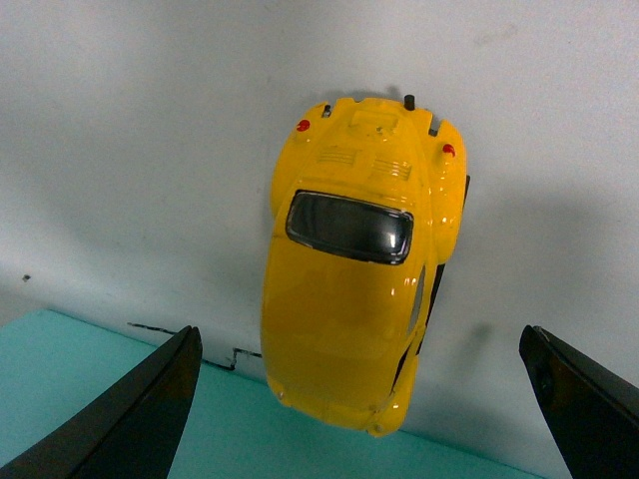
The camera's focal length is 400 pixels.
Q1. How much more distant than pixel (228,280) is pixel (19,285)?
A1. ~4.5 cm

Q2. what depth is pixel (18,163) at
A2. ~15.1 cm

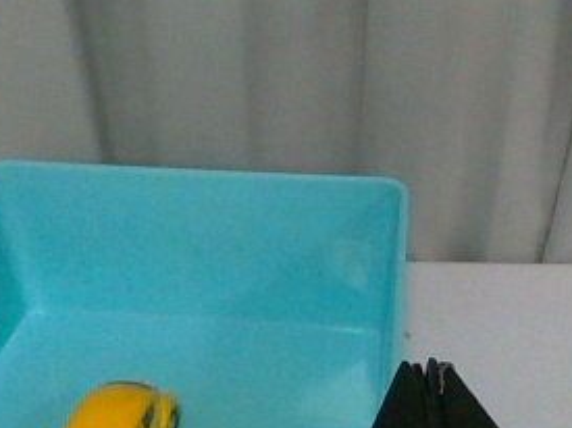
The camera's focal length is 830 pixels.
Q3. what depth is pixel (502,416) at
A3. ~44.8 cm

